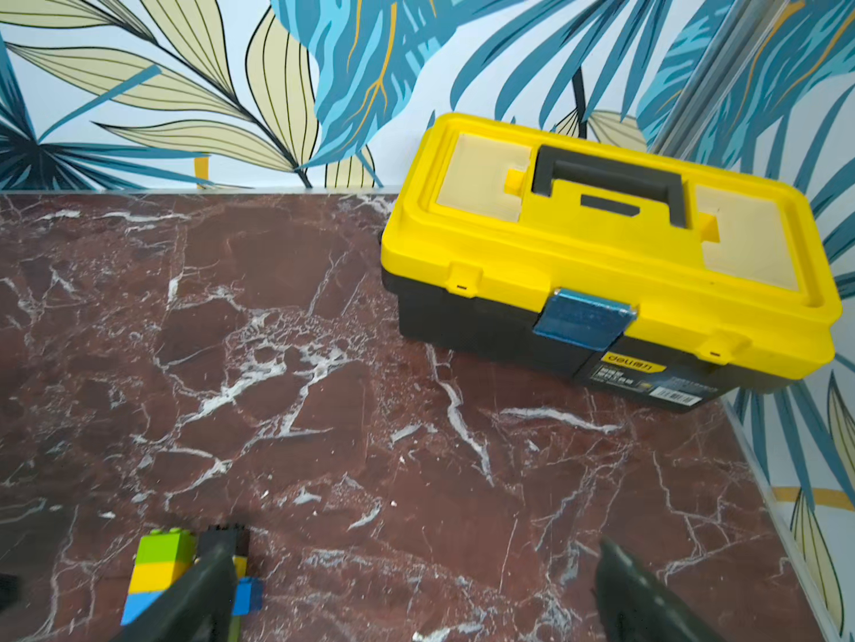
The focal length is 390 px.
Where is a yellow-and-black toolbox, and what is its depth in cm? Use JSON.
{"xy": [606, 264], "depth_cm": 29.6}
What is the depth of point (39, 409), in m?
0.414
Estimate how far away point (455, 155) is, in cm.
36.4
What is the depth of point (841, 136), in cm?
36.8
